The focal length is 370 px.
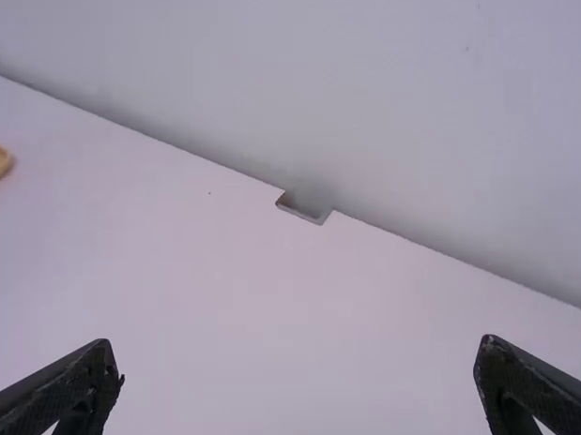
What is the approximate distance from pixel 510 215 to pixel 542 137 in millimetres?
86

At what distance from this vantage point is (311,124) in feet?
1.35

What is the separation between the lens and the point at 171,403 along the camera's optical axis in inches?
11.29

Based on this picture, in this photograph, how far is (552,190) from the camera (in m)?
0.32

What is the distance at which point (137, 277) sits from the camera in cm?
37.0

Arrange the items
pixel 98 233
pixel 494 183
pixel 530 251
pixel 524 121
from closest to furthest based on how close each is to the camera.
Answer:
pixel 524 121
pixel 494 183
pixel 530 251
pixel 98 233

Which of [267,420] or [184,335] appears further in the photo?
[184,335]

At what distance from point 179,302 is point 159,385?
0.257 ft

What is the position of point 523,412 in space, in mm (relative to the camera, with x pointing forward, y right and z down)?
(80, 52, 43)

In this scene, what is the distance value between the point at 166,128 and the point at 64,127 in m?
0.16

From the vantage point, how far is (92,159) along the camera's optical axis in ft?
1.65

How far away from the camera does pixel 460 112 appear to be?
32.2 cm

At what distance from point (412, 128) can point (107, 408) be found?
0.34 meters

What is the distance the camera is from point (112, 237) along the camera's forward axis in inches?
16.00

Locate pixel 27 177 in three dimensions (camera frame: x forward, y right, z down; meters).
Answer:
(0.473, -0.338, -0.051)

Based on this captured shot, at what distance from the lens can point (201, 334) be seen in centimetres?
32.8

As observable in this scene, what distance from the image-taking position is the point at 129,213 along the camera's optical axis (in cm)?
43.2

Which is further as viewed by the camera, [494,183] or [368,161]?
[368,161]

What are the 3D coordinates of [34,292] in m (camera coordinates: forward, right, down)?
(0.356, -0.249, 0.073)

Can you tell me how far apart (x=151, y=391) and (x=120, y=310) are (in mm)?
87

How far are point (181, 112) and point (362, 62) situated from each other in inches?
10.81

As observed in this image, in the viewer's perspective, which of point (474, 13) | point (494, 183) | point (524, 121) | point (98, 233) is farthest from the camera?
point (98, 233)

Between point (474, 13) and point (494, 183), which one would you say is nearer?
point (474, 13)
